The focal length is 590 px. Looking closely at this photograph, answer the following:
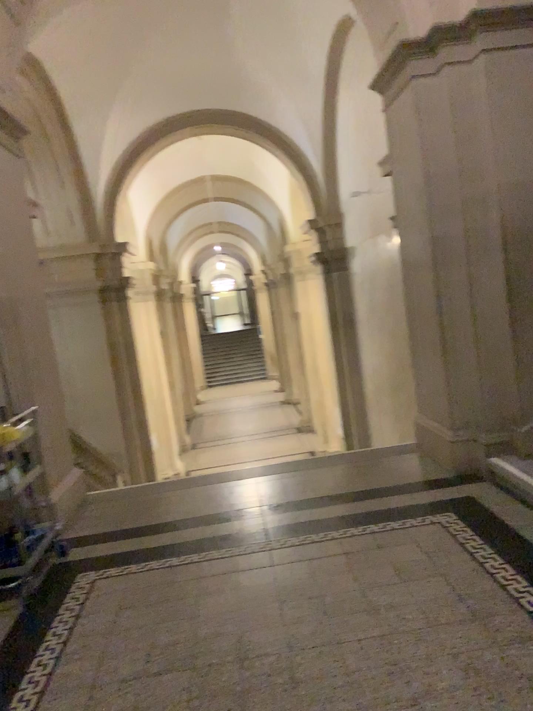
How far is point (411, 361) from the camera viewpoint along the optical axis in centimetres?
477

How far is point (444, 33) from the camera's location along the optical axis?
3.87 m

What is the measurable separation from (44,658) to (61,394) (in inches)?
96.0

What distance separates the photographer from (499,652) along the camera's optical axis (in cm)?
224

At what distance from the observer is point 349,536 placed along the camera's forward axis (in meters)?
3.46

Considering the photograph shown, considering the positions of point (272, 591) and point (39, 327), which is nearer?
point (272, 591)

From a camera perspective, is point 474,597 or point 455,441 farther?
point 455,441

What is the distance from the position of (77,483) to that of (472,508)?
114 inches

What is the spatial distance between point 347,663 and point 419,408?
277 centimetres

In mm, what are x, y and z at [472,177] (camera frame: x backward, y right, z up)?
(-3932, 1361, 1169)

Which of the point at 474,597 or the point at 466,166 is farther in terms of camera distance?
the point at 466,166

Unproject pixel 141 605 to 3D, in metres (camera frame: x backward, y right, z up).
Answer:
(-2.98, -0.64, -1.27)

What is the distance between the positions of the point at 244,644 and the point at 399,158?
135 inches

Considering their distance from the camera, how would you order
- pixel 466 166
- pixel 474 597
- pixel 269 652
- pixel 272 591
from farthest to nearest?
pixel 466 166 > pixel 272 591 > pixel 474 597 > pixel 269 652

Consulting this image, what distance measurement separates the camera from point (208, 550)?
355 centimetres

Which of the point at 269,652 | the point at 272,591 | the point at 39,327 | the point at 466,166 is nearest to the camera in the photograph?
the point at 269,652

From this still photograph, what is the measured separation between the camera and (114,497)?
15.8 feet

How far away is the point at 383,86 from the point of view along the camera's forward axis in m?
4.41

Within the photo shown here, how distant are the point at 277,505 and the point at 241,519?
30cm

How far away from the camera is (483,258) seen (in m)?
3.94

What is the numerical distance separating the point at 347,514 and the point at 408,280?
1817 millimetres

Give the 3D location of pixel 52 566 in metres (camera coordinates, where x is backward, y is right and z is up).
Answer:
(-3.62, -1.32, -1.31)

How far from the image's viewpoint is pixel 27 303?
414cm
